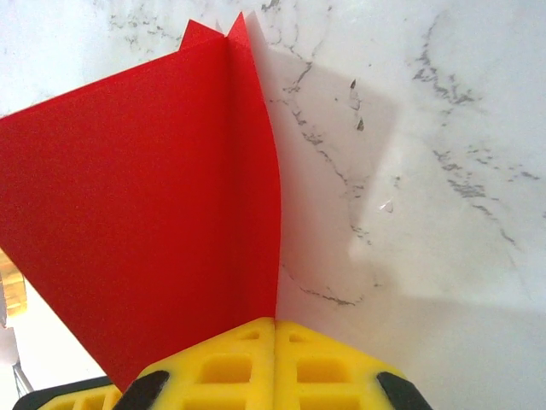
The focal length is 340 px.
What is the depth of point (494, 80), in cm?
6.4
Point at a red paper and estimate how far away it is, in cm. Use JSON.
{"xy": [141, 191], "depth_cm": 8.8}
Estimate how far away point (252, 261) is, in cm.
10.9
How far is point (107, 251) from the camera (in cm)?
8.4
